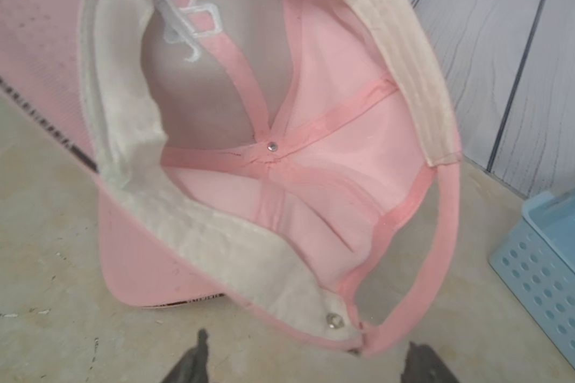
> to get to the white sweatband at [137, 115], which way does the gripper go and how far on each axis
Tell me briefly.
The fingertips need to go 0.069 m to the left, 0.035 m up and 0.069 m forward.
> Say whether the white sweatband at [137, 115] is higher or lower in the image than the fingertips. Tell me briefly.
In the image, the white sweatband at [137, 115] appears higher than the fingertips.
